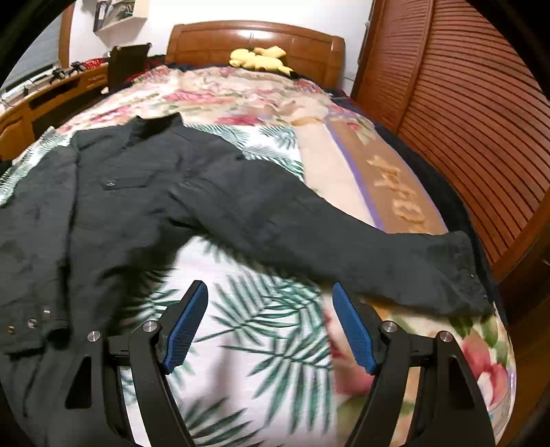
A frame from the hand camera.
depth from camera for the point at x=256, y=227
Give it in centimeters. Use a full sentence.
The point at x=256, y=227 lies at roughly 19.5 cm from the camera.

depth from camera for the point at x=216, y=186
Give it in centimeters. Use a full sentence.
The point at x=216, y=186 lies at roughly 22.2 cm from the camera.

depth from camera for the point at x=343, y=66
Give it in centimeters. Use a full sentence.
The point at x=343, y=66 lies at roughly 121.2 cm from the camera.

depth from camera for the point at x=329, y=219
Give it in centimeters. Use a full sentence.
The point at x=329, y=219 lies at roughly 21.1 cm from the camera.

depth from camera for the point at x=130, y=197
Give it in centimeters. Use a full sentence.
The point at x=130, y=197 lies at roughly 22.8 cm from the camera.

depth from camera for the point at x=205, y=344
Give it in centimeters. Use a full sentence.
The point at x=205, y=344 lies at roughly 14.3 cm from the camera.

